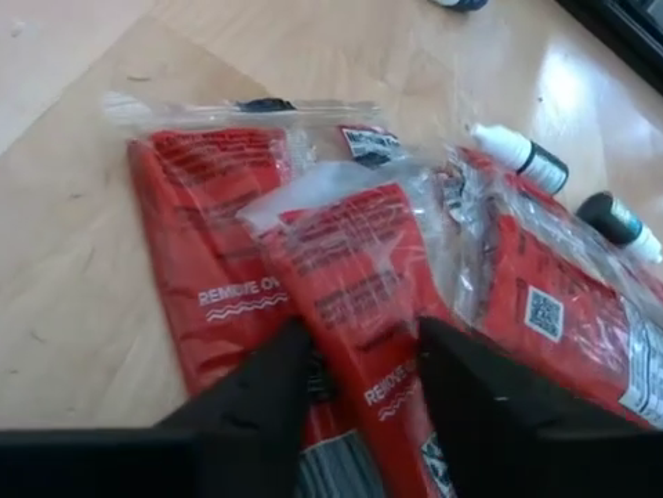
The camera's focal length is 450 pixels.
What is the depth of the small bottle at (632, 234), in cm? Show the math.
Actual size ≈ 4.2 cm
Edges: (587, 199), (662, 258)
Apparent size = √((662 - 587)² + (258 - 199)²) = 95 px
Distance from the camera = focal length · actual size / apparent size = 450 · 4.2 / 95 = 19.9 cm
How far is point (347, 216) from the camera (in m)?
0.107
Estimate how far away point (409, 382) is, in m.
0.095
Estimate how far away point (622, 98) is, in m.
0.304
